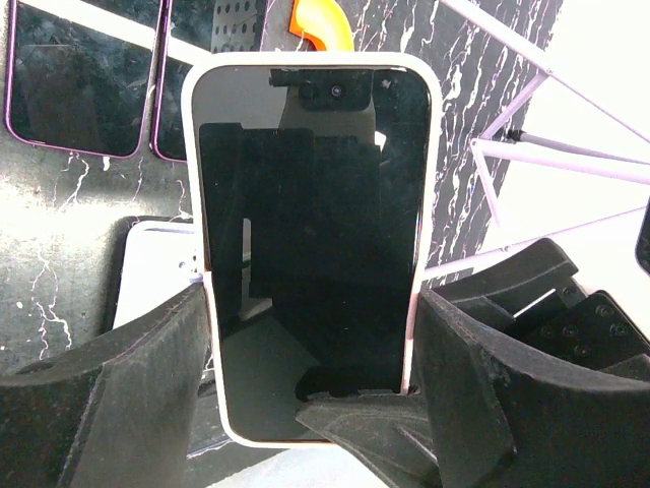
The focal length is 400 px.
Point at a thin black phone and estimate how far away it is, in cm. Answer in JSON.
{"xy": [312, 146], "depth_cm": 11.8}
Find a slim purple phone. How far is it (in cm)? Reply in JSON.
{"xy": [79, 55], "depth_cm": 22.1}
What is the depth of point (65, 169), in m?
0.242
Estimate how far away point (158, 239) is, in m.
0.282
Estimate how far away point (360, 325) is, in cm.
14.1
